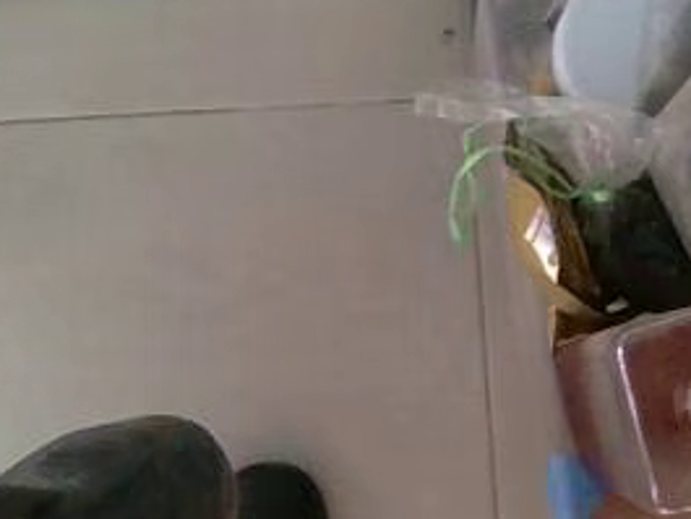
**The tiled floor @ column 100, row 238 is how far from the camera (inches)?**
Maybe 25.9 inches.

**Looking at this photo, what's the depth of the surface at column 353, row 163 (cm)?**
Maybe 64.9 centimeters.

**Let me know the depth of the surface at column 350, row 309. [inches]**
25.5 inches from the camera.

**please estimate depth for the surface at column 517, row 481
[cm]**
It's about 63.6 centimeters away.

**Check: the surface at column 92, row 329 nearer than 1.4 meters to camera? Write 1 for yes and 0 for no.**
1

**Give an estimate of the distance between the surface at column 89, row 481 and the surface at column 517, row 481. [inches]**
Roughly 22.9 inches.

